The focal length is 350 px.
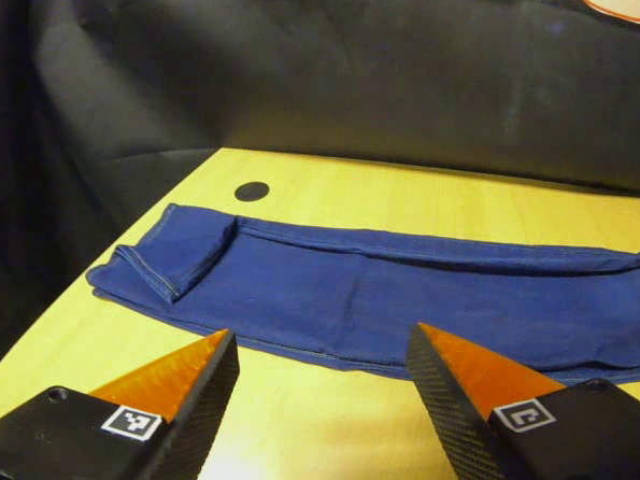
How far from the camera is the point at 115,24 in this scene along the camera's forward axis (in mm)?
429

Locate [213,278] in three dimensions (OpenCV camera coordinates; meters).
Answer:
(-0.120, 0.051, 0.375)

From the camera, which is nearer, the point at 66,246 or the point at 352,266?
the point at 352,266

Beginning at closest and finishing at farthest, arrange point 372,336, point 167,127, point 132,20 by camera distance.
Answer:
1. point 372,336
2. point 132,20
3. point 167,127

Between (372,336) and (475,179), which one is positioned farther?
(475,179)

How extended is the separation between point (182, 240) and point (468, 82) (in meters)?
0.451

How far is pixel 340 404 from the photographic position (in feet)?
0.854

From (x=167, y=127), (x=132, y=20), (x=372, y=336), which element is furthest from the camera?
(x=167, y=127)

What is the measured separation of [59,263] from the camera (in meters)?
0.636

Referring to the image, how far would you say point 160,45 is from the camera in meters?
0.459

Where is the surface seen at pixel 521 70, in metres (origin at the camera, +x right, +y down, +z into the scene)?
(0.273, -0.245, 0.348)

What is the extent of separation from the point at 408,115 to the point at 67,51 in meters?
0.692

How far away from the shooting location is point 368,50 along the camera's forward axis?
0.396 m

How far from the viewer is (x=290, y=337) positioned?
30.8 cm

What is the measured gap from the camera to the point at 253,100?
0.515m

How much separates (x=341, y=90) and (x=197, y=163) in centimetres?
34.4

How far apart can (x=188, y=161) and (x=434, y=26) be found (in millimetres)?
531

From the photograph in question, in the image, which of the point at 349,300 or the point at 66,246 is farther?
the point at 66,246

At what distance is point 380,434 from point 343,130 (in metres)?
0.470

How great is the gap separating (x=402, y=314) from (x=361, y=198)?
22.8 centimetres

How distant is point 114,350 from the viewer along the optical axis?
0.300 metres

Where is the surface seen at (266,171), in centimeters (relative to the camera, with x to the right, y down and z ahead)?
(-9.1, -12.9, 56.0)

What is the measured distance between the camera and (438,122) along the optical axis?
17.87 inches
